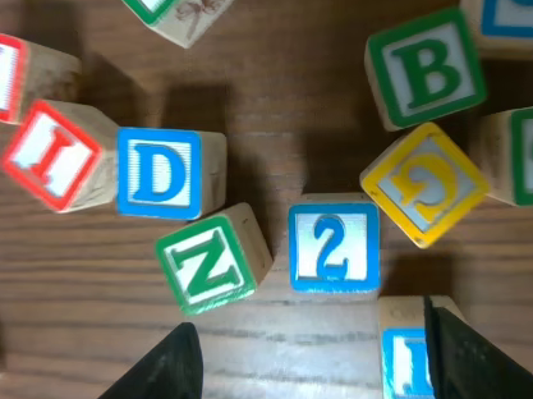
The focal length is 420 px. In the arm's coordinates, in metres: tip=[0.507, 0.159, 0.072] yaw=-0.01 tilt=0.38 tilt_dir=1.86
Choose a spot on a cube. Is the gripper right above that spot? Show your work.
Cube: pixel (214, 256)
Spot straight below the gripper: (318, 296)
Offset right in the picture ≈ -0.036 m
Offset up in the picture ≈ 0.013 m
Picture right, in the arm's axes = (cos(yaw), sin(yaw)) = (cos(-0.01), sin(-0.01)) = (1.000, -0.010)
Picture up, in the arm's axes = (-sin(yaw), cos(yaw)) = (0.010, 1.000)
Move = offset right · picture right + offset up · picture up = -0.036 · (1.000, -0.010) + 0.013 · (0.010, 1.000) = (-0.036, 0.013) m
Target = tip + move = (0.507, 0.159) + (-0.036, 0.013) = (0.471, 0.172) m
Distance to move = √((-0.036)² + 0.013²) = 0.038 m
Lined up (within 0.02 m)? 0.038 ≥ 0.02, so no
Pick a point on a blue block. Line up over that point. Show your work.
Blue block: pixel (518, 7)
Spot straight below the gripper: (318, 296)
Offset right in the picture ≈ 0.058 m
Offset up in the picture ≈ 0.091 m
Picture right, in the arm's axes = (cos(yaw), sin(yaw)) = (cos(-0.01), sin(-0.01)) = (1.000, -0.010)
Picture up, in the arm's axes = (-sin(yaw), cos(yaw)) = (0.010, 1.000)
Move = offset right · picture right + offset up · picture up = 0.058 · (1.000, -0.010) + 0.091 · (0.010, 1.000) = (0.059, 0.090) m
Target = tip + move = (0.507, 0.159) + (0.059, 0.090) = (0.566, 0.249) m
Distance to move = √(0.059² + 0.090²) = 0.108 m
Lined up already (within 0.02 m)? 0.108 ≥ 0.02, so no
